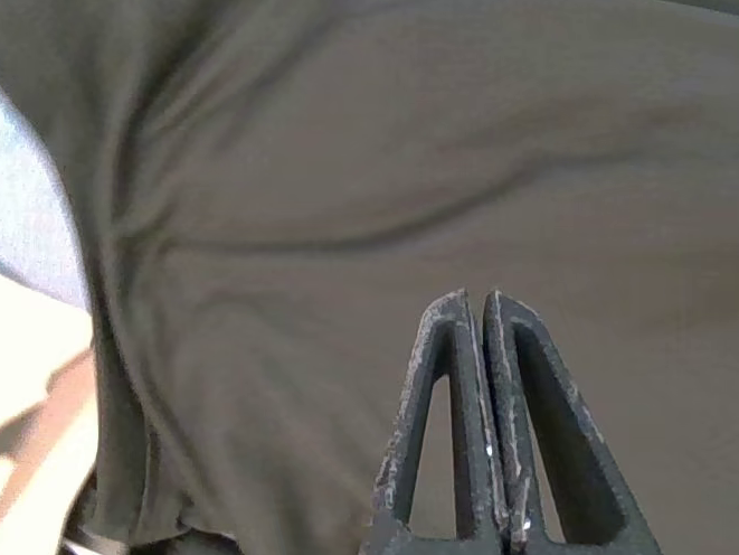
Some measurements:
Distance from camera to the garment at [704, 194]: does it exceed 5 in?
yes
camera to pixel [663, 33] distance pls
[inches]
7.7 in
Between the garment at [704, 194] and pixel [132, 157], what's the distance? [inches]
6.5 in
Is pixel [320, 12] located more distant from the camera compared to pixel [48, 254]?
no
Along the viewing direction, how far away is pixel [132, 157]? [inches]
8.9 in
